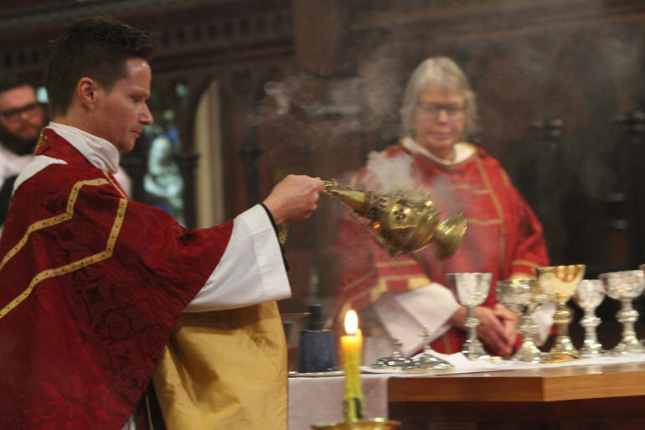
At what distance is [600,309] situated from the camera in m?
9.83

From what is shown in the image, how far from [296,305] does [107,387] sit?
5340 millimetres

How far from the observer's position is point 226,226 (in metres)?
4.66

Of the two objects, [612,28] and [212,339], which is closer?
[212,339]

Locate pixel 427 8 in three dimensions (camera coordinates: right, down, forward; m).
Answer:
(0.54, -1.06, 10.23)

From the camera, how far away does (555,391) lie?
14.3 ft

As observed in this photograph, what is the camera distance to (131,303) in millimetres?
4457

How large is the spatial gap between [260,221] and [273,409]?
0.44 m

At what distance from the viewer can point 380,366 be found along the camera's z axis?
5.27 m

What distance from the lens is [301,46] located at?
10.4 meters

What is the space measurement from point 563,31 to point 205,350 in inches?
219

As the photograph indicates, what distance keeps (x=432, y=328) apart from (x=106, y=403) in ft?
12.3

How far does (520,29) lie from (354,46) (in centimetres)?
85

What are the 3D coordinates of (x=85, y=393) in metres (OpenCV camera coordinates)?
(-0.53, 0.40, 4.42)

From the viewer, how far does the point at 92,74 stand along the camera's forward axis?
4945 millimetres

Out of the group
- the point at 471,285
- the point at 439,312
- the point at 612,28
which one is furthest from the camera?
the point at 612,28

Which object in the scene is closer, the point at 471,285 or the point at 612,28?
the point at 471,285

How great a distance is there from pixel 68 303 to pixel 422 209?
0.94 m

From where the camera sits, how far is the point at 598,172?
9906 mm

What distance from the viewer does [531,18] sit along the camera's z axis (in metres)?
9.95

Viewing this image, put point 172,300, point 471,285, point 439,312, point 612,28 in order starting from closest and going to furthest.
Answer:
1. point 172,300
2. point 471,285
3. point 439,312
4. point 612,28

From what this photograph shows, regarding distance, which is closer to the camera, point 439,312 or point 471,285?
point 471,285

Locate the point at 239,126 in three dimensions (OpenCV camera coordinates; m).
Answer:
(-0.49, -0.52, 11.56)
